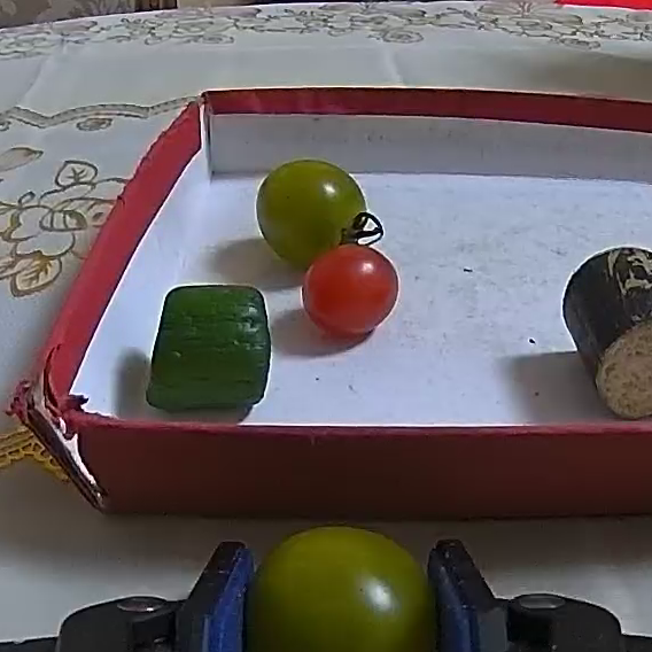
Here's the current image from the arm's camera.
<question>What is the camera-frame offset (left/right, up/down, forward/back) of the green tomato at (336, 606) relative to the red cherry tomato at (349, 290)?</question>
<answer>left 0.3 cm, down 5.7 cm and back 10.4 cm</answer>
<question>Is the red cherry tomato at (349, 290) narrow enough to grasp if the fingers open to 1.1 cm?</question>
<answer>no</answer>
